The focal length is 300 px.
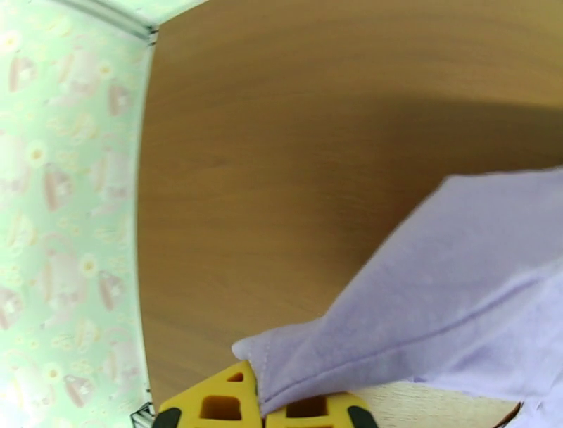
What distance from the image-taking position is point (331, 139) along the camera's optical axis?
0.874ft

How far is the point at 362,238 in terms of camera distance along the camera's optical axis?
0.254m

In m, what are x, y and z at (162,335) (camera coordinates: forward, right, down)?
(0.371, -0.148, 0.157)

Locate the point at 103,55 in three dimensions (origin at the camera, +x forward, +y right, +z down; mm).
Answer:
(374, -278, -281)

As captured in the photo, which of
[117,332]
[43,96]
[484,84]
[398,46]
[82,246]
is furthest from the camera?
[117,332]

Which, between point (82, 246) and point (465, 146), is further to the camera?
point (82, 246)

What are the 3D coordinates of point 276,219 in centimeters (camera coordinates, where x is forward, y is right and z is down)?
(29.2, 0.8, -0.2)

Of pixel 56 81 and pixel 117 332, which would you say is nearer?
pixel 56 81

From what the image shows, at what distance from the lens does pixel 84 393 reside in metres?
0.347

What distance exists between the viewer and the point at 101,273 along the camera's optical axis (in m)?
0.412

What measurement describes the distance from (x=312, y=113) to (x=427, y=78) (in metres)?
0.122

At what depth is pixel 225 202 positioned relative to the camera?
0.320 metres

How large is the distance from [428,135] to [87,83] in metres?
0.472

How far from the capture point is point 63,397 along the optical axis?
0.310m

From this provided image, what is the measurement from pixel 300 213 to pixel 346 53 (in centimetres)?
17.1

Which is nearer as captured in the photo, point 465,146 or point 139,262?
point 465,146

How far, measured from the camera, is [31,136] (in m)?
0.290

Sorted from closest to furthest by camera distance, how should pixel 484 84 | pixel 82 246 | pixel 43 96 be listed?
pixel 484 84 < pixel 43 96 < pixel 82 246

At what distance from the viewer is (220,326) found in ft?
1.064

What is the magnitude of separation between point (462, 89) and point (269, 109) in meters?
0.200

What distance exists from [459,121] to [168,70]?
14.87 inches

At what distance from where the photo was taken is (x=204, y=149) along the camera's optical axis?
1.095 ft

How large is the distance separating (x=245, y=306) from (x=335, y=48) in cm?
28.9
